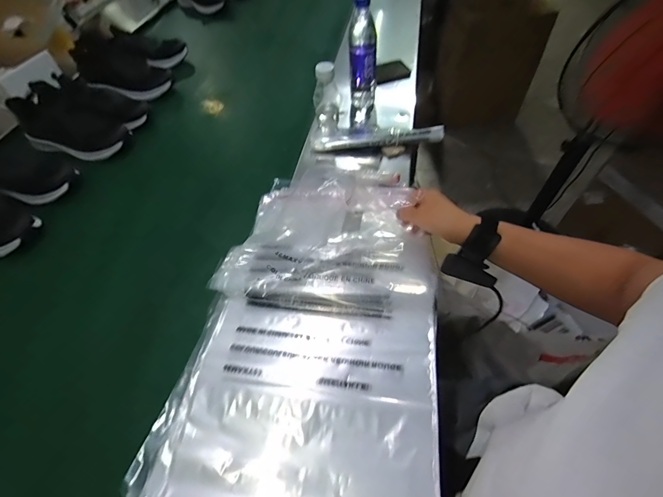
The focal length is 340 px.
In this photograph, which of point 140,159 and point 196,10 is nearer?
point 140,159

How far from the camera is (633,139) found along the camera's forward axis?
2.745 feet

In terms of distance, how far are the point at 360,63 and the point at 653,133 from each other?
713 mm

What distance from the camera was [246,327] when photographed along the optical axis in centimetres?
44.1

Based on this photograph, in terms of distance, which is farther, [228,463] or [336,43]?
[336,43]

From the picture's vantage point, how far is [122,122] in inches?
31.79

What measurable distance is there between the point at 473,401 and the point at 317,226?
1.225 ft

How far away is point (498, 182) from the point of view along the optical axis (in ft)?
5.120

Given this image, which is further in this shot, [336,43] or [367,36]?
[336,43]

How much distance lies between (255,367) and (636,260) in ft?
1.438

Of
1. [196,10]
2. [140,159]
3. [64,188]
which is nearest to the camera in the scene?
[64,188]

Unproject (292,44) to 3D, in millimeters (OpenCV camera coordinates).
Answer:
(-123, -638, 1054)

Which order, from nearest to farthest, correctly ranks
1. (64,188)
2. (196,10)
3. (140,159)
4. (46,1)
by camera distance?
(64,188)
(140,159)
(46,1)
(196,10)

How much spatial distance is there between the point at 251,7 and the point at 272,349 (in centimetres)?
162.7

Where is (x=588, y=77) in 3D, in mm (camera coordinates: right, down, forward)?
(518, -345, 679)

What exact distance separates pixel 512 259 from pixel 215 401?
0.404 meters

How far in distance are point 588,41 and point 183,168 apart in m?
0.893

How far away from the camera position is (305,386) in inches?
15.43

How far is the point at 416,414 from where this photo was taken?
36.6 cm

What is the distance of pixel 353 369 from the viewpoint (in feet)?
1.313

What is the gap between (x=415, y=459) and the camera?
1.129 ft

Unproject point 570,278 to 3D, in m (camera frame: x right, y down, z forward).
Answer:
(0.287, 0.037, 0.405)

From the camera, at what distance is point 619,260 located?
1.208ft
